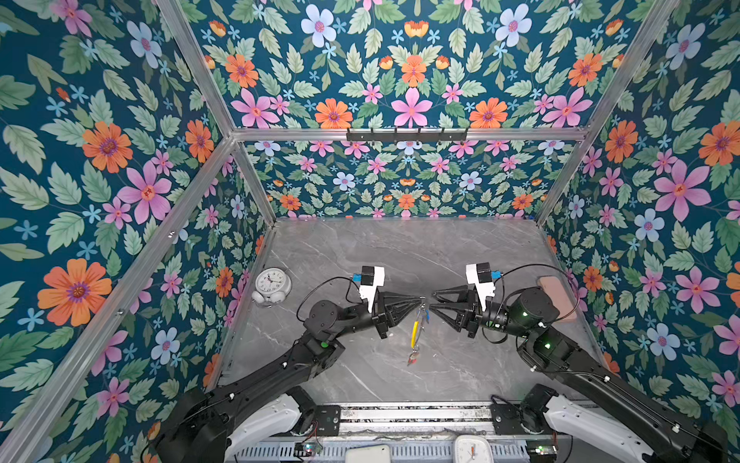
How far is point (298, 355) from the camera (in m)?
0.548
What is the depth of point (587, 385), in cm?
49.0
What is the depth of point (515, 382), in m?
0.822
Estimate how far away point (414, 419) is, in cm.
76.7
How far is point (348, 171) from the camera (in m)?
1.085
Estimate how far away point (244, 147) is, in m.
1.000
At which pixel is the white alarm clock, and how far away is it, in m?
(272, 284), 0.977 m
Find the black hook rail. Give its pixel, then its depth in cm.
(447, 136), 93.7 cm
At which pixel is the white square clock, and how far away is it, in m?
(470, 448), 0.690 m
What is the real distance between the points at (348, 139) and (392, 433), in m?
0.878
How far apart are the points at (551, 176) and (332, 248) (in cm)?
91.1
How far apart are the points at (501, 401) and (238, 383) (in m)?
0.662
